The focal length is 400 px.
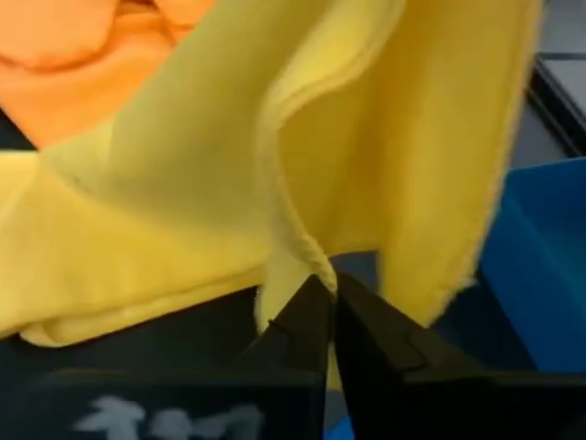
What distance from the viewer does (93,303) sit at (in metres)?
0.23

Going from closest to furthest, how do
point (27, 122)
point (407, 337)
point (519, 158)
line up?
1. point (407, 337)
2. point (27, 122)
3. point (519, 158)

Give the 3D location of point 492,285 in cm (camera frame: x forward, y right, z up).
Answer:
(29.4, 14.8, -4.9)

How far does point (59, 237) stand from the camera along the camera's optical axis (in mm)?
249

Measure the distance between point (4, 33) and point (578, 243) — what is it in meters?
0.52

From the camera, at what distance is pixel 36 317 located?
0.730 feet

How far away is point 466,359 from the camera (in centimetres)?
6.2

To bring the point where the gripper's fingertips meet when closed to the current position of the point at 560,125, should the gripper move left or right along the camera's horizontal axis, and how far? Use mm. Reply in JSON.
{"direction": "right", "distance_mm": 276}

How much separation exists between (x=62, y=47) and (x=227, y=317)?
0.27 meters

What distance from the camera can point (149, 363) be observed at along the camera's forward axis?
23.2cm

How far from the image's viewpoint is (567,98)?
0.43 m

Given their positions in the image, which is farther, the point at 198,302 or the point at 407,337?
the point at 198,302

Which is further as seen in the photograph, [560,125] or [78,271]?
[560,125]

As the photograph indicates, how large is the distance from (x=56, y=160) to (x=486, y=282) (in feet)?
1.05

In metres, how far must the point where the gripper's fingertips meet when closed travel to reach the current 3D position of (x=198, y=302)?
0.17

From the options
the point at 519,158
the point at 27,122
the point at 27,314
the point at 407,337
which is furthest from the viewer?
the point at 519,158

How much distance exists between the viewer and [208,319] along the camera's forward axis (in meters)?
0.25

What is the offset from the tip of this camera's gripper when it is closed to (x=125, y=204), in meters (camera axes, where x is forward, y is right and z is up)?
(0.143, -0.117, 0.029)

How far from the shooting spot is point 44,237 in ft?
0.81

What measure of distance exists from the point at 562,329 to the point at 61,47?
1.396 feet

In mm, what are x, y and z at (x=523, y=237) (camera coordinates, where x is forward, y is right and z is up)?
(255, 149, -11)

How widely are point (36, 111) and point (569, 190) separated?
1.411ft

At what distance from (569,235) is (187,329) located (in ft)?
1.07

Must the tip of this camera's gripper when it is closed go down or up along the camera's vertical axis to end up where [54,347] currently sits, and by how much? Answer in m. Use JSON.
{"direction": "down", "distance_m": 0.055}

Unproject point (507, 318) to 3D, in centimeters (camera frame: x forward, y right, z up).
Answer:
(28.8, 15.6, -7.2)

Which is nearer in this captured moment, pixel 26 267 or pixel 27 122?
pixel 26 267

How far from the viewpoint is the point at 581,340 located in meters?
0.23
